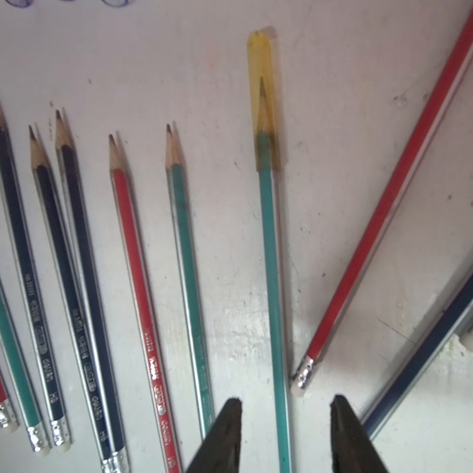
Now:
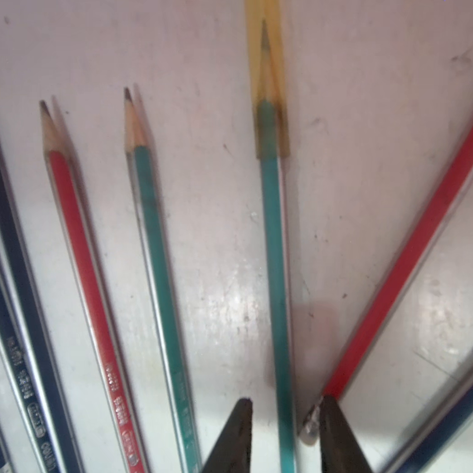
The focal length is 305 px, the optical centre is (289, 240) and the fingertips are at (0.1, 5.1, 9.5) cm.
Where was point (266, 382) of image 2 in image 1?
[264, 345]
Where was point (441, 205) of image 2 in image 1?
[388, 203]
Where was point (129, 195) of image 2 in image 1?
[167, 200]
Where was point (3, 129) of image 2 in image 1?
[82, 154]
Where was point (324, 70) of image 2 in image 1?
[304, 109]
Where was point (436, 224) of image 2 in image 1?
[384, 217]
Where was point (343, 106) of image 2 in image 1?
[317, 133]
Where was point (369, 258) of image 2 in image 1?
[341, 245]
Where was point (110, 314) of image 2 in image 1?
[149, 292]
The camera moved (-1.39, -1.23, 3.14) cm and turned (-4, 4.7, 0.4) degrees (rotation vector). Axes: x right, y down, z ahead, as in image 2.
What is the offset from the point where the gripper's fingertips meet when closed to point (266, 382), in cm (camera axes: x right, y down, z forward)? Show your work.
Match in image 1: (264, 345)
Lens distortion: small
Corrected for the turn = (264, 345) rotated by (4, -4.7, -0.4) degrees = (240, 323)
Disparity in y = 323 - 382 = -59 px
Pixels from centre = 323 - 240 = 83 px
Depth = (focal length · move down - pixels from centre · move ahead) / disparity = (305 · (-1.23) - 83 · 3.14) / (-59) = (-375.15 - 260.62) / (-59) = -635.77 / (-59) = 10.8 cm
Right of the camera ≈ -0.8 cm
Down from the camera ≈ 4.7 cm
From the fingertips = (right, down, depth) - fingertips = (-0.8, 4.7, 10.8) - (0.1, 5.1, 9.5) = (-0.9, -0.4, 1.3) cm
Between the fingers? maybe
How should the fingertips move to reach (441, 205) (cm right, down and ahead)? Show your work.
Match in image 1: (388, 203)
Lens distortion: small
Corrected for the turn = (388, 203) rotated by (4, -4.7, -0.4) degrees = (362, 182)
Disparity in x = 362 - 441 = -79 px
Pixels from centre = 362 - 289 = 73 px
Depth = (focal length · move right - pixels from centre · move ahead) / disparity = (305 · (-1.39) - 73 · 3.14) / (-79) = (-423.95 - 229.22) / (-79) = -653.17 / (-79) = 8.3 cm
Right of the camera = (x - centre x) · depth / focal length = (441 - 289) · 8.3 / 305 = 4.1 cm
Down from the camera = (y - centre y) · depth / focal length = (205 - 240) · 8.3 / 305 = -1.0 cm
From the fingertips = (right, down, depth) - fingertips = (4.1, -1.0, 8.3) - (0.1, 5.1, 9.5) = (4.0, -6.1, -1.2) cm
Between the fingers? no
